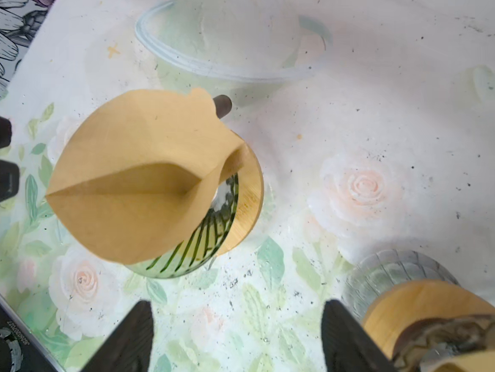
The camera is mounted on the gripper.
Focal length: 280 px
Test item: indicate whether the green dripper @ 203,249 is located left or right of the gripper.
A: left
B: right
-> A
Robot, how far forward along the approach axis is the green dripper @ 203,249 from your fingertips?
A: 0.053 m
B: 0.032 m
-> A
